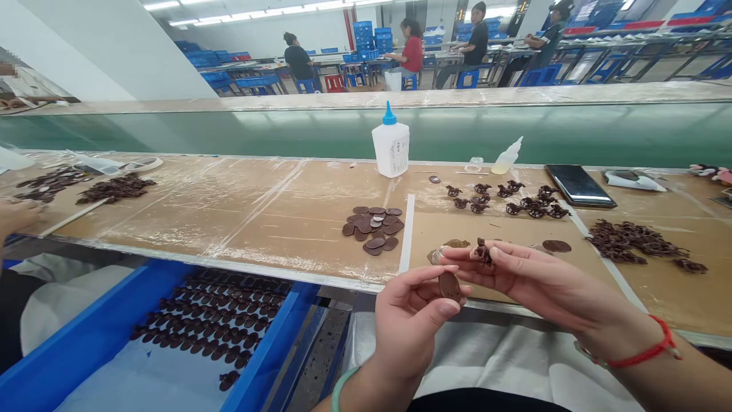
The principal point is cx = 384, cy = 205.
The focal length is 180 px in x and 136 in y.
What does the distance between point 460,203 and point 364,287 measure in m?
0.273

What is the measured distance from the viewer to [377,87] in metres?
2.829

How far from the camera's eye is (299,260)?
31.6 cm

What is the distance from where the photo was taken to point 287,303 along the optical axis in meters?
0.360

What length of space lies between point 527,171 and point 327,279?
1.800ft

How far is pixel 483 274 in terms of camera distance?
20.6 cm

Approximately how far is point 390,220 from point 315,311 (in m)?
0.358

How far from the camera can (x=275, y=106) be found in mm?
1116

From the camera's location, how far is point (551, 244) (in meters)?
0.263

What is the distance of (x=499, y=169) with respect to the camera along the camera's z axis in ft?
1.467

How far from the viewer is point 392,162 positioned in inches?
16.36

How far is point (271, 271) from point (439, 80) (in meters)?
4.402

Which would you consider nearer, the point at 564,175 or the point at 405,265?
the point at 405,265

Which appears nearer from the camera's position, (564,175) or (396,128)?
(396,128)

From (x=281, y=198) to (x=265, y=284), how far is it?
324 millimetres

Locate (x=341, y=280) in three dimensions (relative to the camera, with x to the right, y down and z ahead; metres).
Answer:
(-0.068, 0.157, 0.286)

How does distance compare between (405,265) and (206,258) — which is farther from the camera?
(206,258)

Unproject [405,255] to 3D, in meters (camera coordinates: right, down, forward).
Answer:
(0.035, 0.112, 0.307)

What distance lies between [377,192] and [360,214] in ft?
0.301

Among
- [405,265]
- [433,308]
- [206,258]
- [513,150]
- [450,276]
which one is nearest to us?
[433,308]

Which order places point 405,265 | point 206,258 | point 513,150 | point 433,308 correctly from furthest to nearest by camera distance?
point 513,150
point 206,258
point 405,265
point 433,308

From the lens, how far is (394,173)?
0.451m

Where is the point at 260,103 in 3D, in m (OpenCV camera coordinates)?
(-0.800, -0.864, 1.158)
